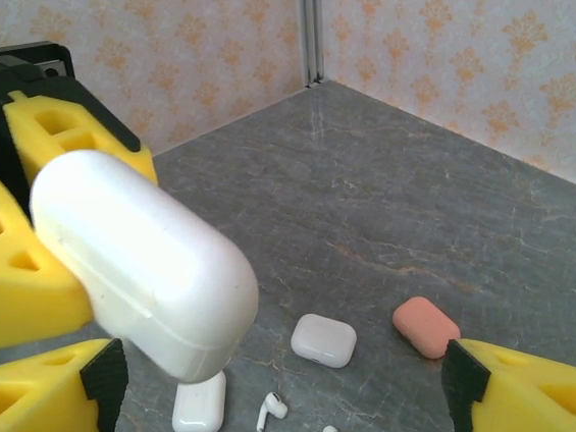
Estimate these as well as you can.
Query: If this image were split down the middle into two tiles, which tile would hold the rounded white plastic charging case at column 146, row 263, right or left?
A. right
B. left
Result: B
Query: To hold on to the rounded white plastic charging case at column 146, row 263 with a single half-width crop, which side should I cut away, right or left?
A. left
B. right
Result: B
